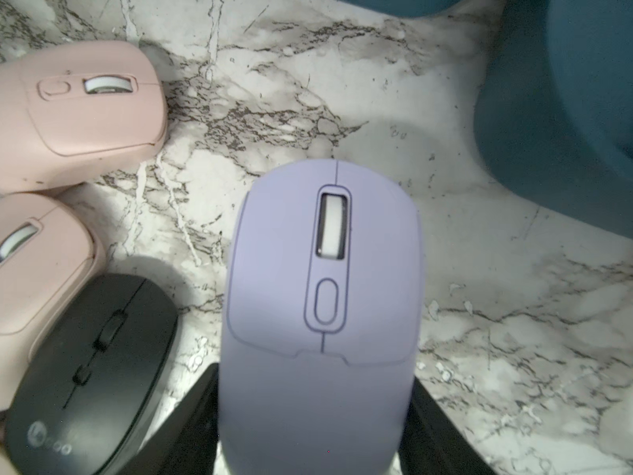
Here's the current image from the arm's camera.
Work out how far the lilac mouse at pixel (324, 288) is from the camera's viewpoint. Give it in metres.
0.067
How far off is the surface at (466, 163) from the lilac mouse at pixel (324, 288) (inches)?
5.0
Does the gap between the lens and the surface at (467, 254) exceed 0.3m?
no
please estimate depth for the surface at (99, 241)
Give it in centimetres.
13.8
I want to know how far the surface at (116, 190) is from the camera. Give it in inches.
5.8
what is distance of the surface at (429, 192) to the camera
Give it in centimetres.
14.9
